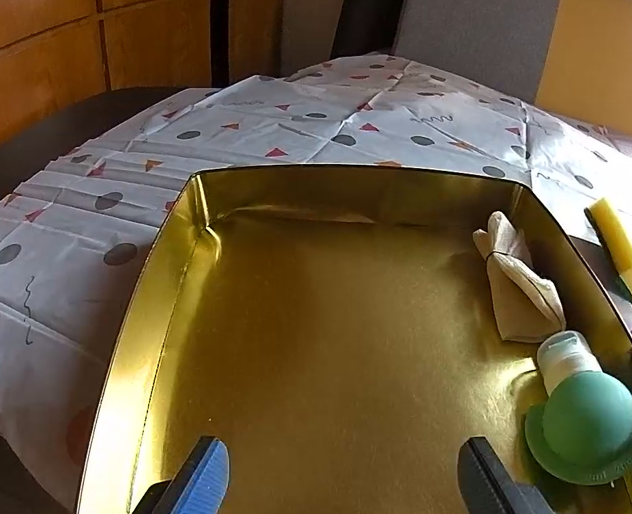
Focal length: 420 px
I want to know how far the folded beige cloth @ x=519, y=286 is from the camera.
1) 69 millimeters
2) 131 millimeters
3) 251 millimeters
3)
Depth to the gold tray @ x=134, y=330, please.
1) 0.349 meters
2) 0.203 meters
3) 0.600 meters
2)
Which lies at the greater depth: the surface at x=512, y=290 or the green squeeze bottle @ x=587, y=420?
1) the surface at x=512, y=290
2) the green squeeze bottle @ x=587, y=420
1)
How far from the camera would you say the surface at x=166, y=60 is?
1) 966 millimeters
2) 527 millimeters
1)
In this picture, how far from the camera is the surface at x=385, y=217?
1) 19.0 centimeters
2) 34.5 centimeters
2)
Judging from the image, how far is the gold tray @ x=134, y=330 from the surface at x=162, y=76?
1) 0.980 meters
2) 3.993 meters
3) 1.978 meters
1)
